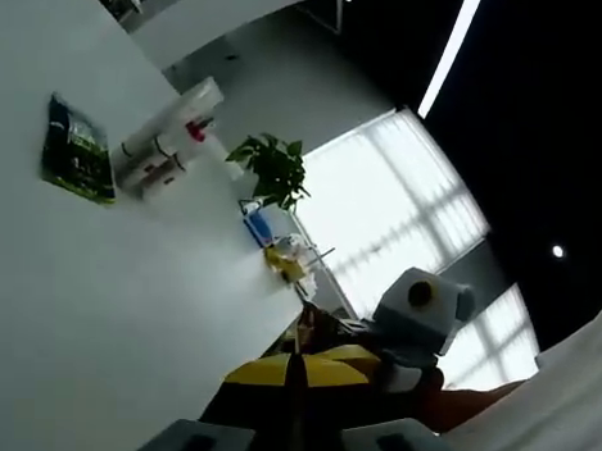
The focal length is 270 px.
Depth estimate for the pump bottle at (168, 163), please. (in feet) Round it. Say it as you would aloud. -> One foot
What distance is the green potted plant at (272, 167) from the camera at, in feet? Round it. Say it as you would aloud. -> Four feet
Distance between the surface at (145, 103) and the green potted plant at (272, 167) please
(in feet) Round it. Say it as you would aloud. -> Two feet
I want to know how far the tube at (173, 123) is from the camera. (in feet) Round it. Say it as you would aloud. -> One foot
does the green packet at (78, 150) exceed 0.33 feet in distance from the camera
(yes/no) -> Yes
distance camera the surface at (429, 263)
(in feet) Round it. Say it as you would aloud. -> Eight feet
